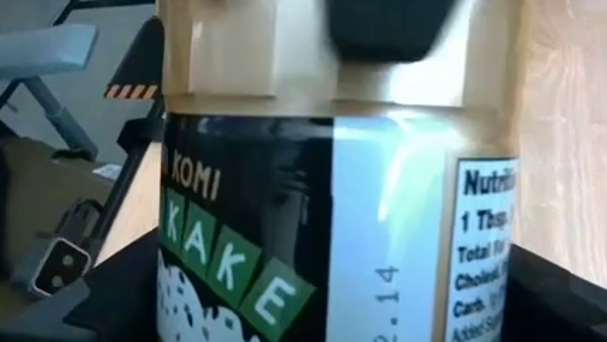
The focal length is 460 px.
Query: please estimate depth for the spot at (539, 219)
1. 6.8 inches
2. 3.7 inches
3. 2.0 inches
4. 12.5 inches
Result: 4. 12.5 inches
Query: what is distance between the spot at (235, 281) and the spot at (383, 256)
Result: 0.7 inches
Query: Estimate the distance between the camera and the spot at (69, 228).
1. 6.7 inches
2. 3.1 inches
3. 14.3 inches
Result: 3. 14.3 inches
